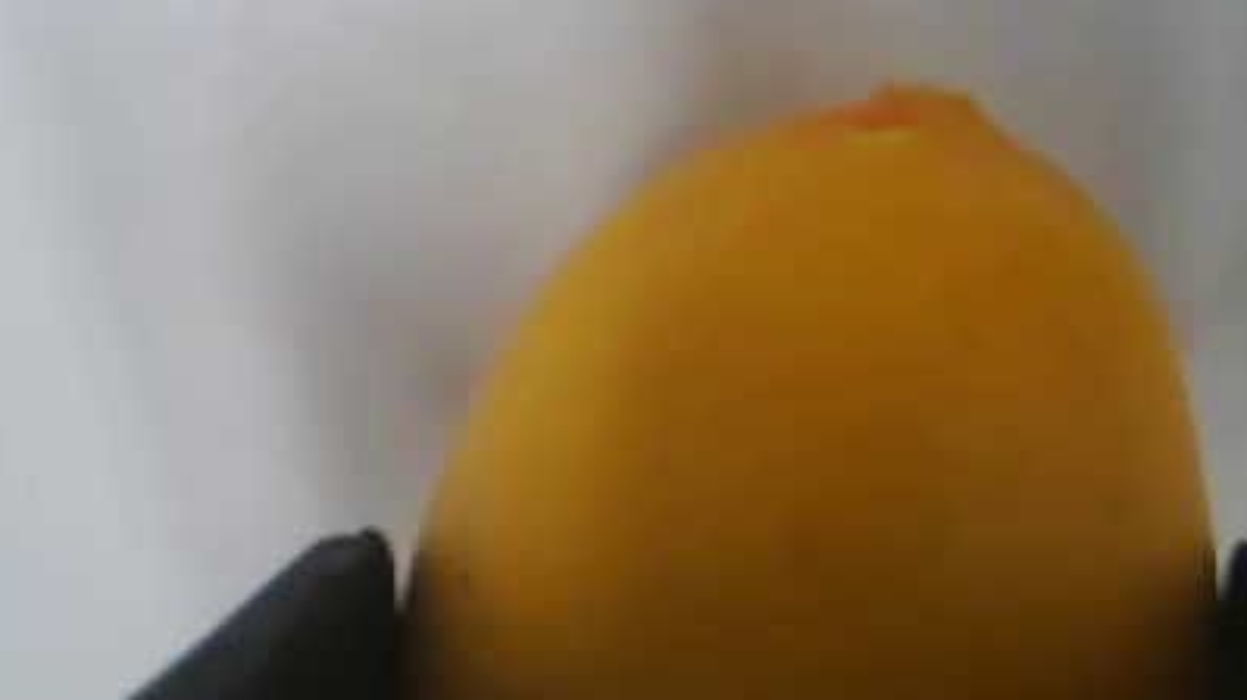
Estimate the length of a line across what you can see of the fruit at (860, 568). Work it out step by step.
Actual size ≈ 5.8 cm
Opposite edges: (417, 568), (1211, 568)
Apparent size = 1211 − 417 = 794 px
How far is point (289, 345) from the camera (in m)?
0.146
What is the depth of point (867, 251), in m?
0.108
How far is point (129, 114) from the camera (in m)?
0.136
